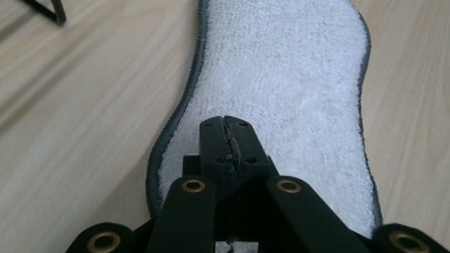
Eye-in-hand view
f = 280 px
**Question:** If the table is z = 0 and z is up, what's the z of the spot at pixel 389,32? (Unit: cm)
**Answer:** 0.0 centimetres.

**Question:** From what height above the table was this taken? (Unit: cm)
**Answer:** 12.6 centimetres.

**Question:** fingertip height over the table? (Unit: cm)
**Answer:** 2.1 centimetres.

